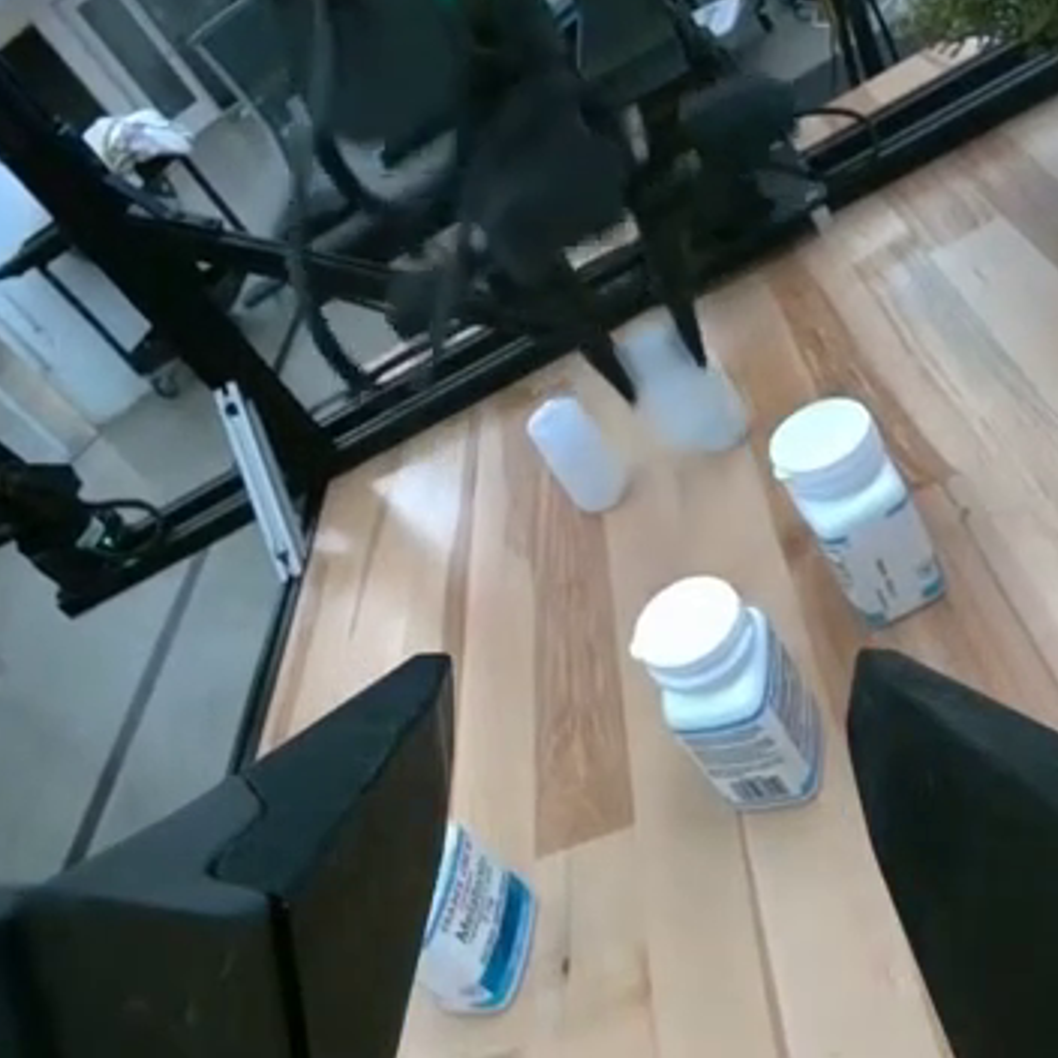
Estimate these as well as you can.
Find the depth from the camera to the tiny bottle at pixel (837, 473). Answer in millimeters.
356 mm

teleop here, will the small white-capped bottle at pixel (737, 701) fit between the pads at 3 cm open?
No

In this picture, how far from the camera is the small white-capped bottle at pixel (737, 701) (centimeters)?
32.9 cm

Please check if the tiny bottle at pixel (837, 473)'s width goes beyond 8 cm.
No

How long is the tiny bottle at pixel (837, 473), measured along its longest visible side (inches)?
3.6 in

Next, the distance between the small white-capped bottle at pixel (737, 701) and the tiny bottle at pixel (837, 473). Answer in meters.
0.093 m

